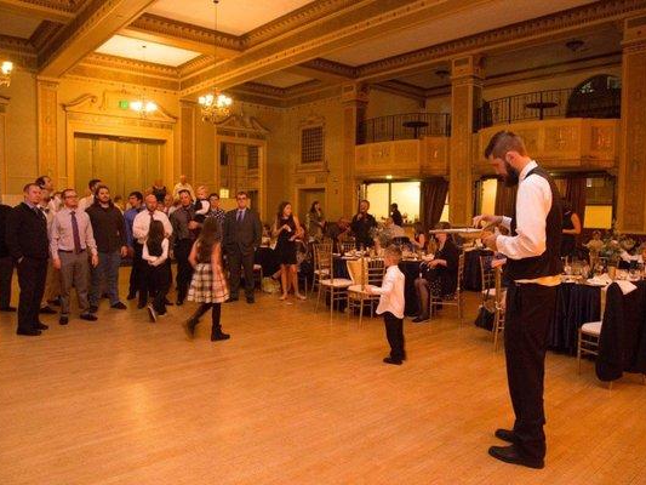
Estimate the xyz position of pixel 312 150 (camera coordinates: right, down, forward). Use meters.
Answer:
(-0.33, -2.74, 16.18)

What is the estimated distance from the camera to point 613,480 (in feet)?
9.59

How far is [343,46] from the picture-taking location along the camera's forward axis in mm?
9513

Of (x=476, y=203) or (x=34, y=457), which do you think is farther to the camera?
(x=476, y=203)

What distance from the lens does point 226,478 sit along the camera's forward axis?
2879 millimetres

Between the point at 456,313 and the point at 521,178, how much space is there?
4790 millimetres

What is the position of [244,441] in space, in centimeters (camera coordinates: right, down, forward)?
(-49, 123, 332)

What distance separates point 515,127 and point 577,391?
7810mm

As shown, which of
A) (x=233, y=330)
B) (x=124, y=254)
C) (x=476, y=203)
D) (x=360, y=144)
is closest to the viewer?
(x=233, y=330)

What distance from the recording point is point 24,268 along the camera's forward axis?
5707 millimetres

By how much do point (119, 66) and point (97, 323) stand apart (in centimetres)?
891

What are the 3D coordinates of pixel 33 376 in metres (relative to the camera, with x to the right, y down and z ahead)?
(-2.42, 1.12, 4.48)

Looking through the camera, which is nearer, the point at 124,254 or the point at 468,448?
the point at 468,448

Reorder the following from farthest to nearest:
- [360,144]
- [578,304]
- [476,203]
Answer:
[360,144] → [476,203] → [578,304]

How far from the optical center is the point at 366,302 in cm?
725

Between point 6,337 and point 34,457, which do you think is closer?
point 34,457

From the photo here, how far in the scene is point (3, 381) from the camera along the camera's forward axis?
14.2 feet

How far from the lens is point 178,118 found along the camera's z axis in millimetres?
14437

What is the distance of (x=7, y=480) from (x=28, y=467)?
0.48 ft

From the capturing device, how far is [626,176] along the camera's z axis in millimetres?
9984

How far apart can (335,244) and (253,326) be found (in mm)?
5106

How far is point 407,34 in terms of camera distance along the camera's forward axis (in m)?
11.5

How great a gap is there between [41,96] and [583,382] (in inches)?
488
